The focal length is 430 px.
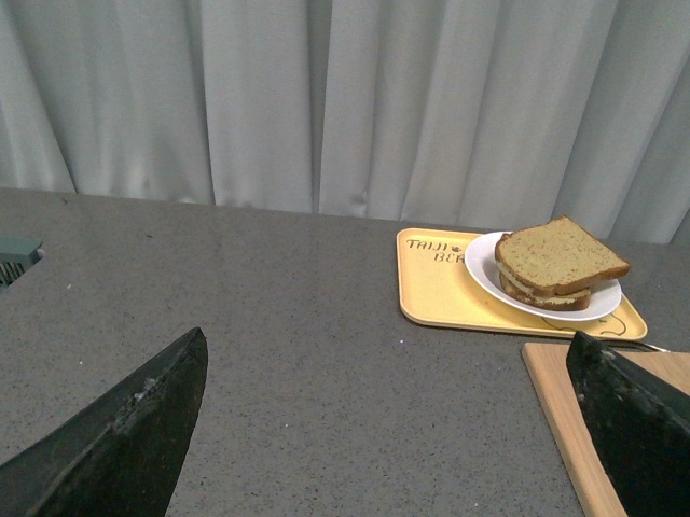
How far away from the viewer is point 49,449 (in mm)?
63

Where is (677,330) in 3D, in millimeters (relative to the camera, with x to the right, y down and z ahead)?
(431, 84, 552)

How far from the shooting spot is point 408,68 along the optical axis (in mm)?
622

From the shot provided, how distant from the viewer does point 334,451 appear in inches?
14.79

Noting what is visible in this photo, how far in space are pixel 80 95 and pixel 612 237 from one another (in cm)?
93.9

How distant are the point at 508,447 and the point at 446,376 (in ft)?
0.307

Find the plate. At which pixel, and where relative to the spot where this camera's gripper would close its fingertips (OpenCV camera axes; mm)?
(482, 266), offset (183, -16, 502)

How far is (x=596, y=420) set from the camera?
3.46 inches

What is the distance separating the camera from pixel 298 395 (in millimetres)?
425

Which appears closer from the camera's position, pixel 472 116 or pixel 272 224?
pixel 472 116

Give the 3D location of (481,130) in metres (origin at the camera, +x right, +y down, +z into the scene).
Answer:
(0.213, -0.209, 0.668)

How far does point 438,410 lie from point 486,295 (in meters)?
0.222

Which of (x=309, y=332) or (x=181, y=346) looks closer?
(x=181, y=346)

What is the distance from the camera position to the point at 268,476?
0.354 metres

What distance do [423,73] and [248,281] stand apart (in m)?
0.392

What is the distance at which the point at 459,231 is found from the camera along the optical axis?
0.740 meters

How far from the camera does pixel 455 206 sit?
740mm

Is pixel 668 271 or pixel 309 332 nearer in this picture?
pixel 309 332
